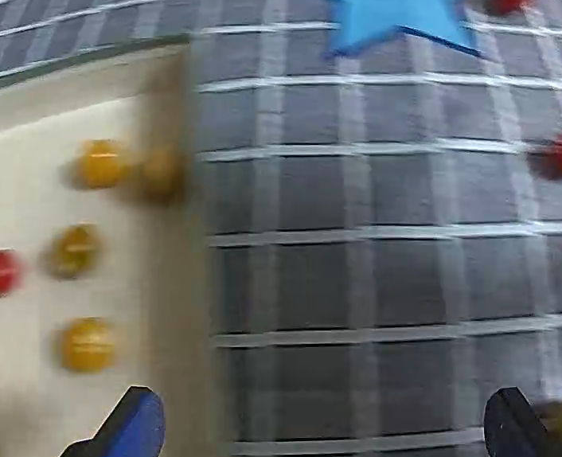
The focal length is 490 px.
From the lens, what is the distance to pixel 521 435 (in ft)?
0.273

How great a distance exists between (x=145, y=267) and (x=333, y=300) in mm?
81

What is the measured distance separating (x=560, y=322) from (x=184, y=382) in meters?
0.157

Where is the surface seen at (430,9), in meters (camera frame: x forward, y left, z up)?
(0.260, -0.085, 0.131)

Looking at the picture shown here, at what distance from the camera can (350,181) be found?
0.216 metres

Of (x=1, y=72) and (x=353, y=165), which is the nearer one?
(x=353, y=165)

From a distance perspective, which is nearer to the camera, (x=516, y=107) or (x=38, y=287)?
(x=38, y=287)

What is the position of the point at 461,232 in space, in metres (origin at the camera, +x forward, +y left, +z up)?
(0.202, -0.077, -0.001)

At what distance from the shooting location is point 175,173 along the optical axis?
0.206m

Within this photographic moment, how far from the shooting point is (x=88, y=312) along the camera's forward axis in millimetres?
198

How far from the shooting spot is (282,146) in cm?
22.7

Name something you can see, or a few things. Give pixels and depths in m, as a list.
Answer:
- white tray [17, 100]: 0.236 m

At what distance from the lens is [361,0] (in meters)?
0.267

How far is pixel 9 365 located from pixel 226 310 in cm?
10.4

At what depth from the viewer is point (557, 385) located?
0.169 m

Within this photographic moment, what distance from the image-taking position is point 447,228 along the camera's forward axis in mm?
203

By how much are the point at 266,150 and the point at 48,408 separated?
151 millimetres

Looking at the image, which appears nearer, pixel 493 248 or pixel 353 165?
pixel 493 248
